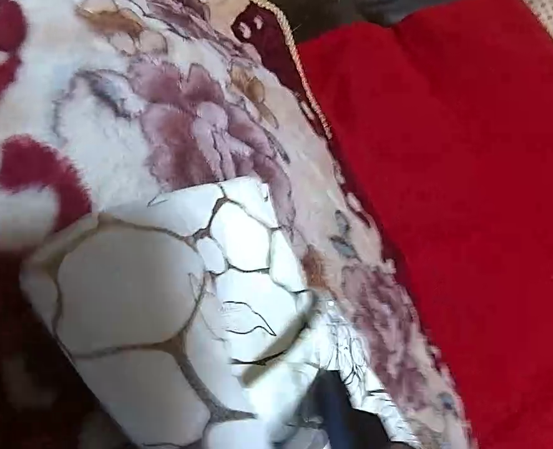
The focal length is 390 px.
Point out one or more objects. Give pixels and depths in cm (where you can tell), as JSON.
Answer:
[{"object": "red cover", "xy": [479, 202], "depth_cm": 46.2}, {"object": "floral blanket", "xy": [148, 90]}, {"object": "coat", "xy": [161, 315], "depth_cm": 8.0}]

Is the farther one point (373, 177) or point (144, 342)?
point (373, 177)

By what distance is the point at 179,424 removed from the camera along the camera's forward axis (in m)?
0.075

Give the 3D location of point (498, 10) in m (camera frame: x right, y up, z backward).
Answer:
(0.390, 0.396, -0.522)

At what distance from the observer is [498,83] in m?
0.504

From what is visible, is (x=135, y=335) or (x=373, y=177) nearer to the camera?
(x=135, y=335)

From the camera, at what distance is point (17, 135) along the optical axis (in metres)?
0.094

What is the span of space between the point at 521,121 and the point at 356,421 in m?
0.584

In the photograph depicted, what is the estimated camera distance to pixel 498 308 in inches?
17.37

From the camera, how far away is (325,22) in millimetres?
496

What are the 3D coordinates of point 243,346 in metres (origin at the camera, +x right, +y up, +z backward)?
(-0.009, -0.033, -0.101)

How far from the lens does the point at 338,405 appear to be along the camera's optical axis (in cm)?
9.6

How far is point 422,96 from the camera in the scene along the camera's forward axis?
477 mm

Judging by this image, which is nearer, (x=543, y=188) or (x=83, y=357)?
(x=83, y=357)

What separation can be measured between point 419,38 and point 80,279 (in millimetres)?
588

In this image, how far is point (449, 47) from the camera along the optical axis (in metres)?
0.516

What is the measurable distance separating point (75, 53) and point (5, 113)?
4.4cm

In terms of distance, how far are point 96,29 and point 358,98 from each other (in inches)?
14.89
